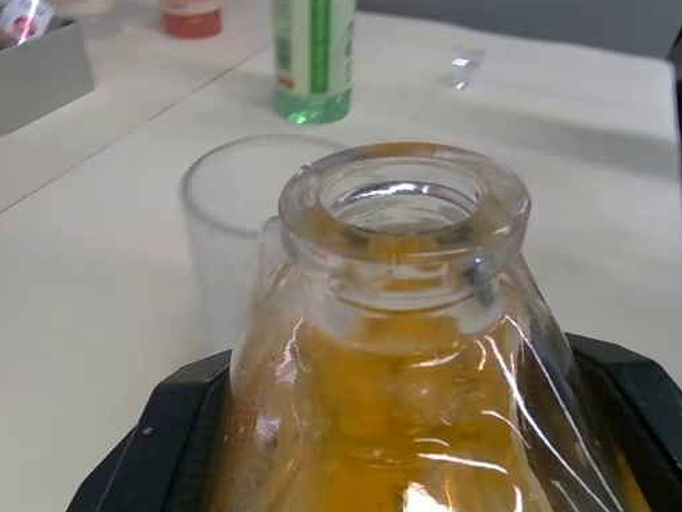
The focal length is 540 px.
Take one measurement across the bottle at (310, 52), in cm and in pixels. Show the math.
Physical size: about 5.7 cm
Opposite edges: (276, 52), (352, 52)
Size in the image = 352 - 276 = 76 px
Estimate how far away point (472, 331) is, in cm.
7.7
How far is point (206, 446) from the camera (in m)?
0.070
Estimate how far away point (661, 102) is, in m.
0.485
